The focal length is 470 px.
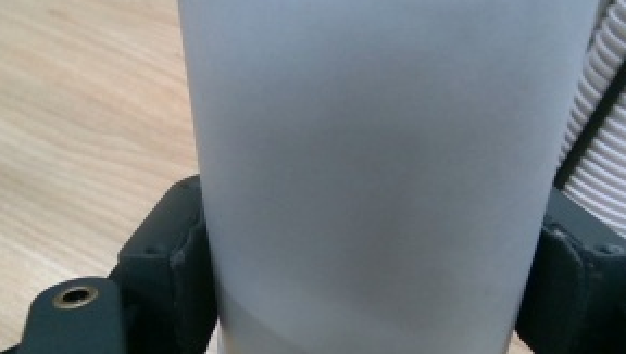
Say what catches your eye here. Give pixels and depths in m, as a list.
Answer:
- cup [381,170]: 0.052 m

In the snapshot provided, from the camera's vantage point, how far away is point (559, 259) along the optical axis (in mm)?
72

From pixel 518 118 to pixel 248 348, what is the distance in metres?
0.053

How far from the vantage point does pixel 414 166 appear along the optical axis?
5.1cm

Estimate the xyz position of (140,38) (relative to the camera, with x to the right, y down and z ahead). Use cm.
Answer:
(-12.4, -10.0, 34.2)

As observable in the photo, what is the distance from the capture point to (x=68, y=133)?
9.72 inches

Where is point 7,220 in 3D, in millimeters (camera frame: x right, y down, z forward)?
(-127, 18, 197)

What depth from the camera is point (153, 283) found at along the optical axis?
0.221ft

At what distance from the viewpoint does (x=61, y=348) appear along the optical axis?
5.5 cm

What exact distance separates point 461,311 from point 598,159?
0.167m

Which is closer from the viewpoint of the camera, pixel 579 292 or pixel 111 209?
pixel 579 292

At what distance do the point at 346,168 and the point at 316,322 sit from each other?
0.078ft

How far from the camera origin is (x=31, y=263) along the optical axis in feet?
0.596

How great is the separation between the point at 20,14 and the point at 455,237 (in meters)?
0.395

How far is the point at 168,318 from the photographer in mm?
68

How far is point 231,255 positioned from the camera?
0.224 feet

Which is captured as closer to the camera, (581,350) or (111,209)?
(581,350)

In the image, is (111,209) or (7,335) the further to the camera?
(111,209)
